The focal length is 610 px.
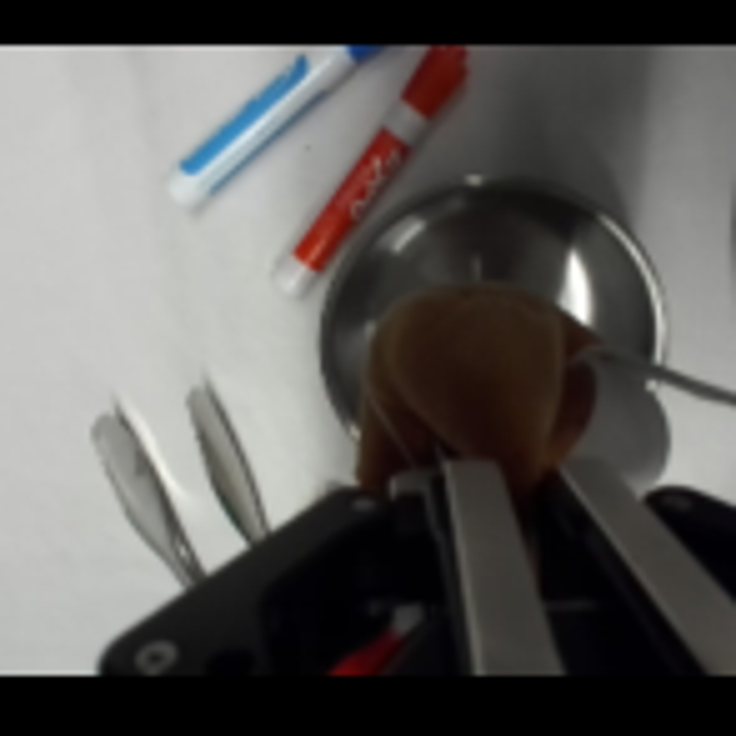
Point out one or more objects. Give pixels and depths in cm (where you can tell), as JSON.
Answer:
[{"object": "silver bowl", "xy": [608, 282], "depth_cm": 26.0}, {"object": "reddish-brown potato", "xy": [473, 378]}]

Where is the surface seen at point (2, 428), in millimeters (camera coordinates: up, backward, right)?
(-34, -333, -203)

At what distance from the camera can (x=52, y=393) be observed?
322mm

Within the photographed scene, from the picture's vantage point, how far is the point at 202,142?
0.26 metres

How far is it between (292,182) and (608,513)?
21.6 centimetres

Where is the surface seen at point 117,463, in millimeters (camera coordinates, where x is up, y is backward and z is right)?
(-48, -305, -127)

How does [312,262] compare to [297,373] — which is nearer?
[312,262]

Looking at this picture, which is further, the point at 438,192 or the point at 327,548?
the point at 438,192

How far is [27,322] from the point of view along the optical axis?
0.31 m

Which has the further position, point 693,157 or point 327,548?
point 693,157

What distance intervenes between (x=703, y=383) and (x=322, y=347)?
177 millimetres

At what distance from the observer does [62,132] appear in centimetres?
27.5

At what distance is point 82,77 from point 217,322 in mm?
123

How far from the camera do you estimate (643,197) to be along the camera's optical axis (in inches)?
10.26

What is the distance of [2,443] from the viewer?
337mm

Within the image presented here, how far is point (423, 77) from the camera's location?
240 mm

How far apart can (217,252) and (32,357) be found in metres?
0.12

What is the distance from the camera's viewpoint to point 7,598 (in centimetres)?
37.7
